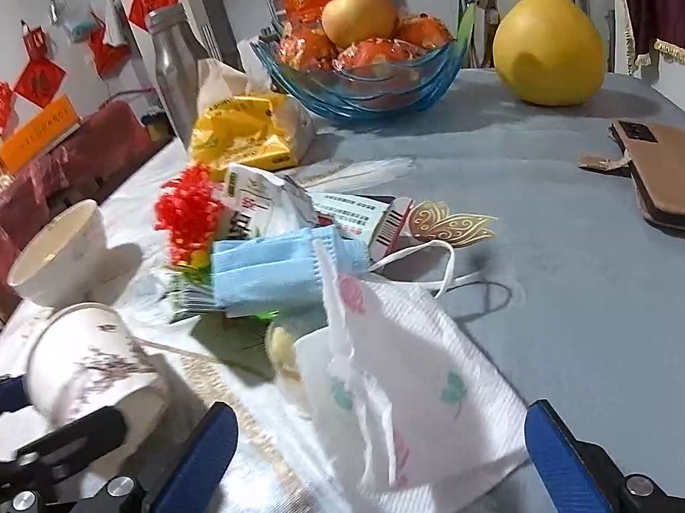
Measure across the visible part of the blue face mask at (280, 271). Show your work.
Real span ≈ 7.6 cm
Endpoints: (212, 281), (368, 259)
Span in the image = √((368 - 212)² + (281 - 259)²) = 158 px
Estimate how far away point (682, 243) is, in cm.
19.1
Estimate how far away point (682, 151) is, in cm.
23.4
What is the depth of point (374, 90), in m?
0.344
